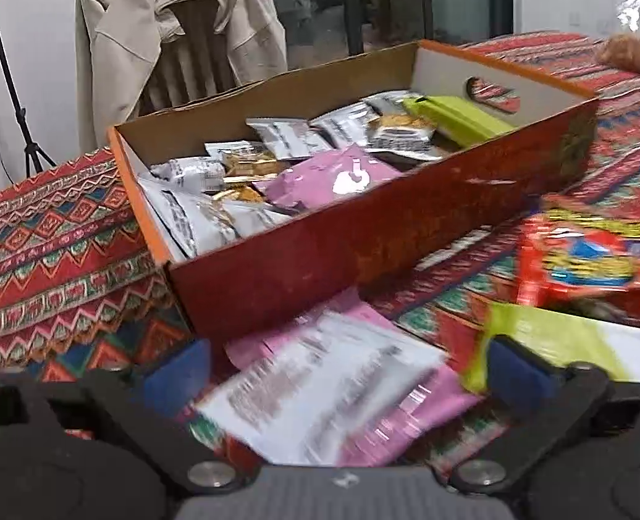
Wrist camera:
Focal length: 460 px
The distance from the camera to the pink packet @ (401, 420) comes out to 162 millimetres.
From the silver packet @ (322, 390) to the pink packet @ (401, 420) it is 31 millimetres.
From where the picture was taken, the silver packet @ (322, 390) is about 168 millimetres away.
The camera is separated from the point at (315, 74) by 408 millimetres.
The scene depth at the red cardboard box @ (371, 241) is 230 millimetres.
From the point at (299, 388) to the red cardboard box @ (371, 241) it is 89 millimetres.
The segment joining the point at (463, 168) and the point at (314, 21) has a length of 2279 millimetres.
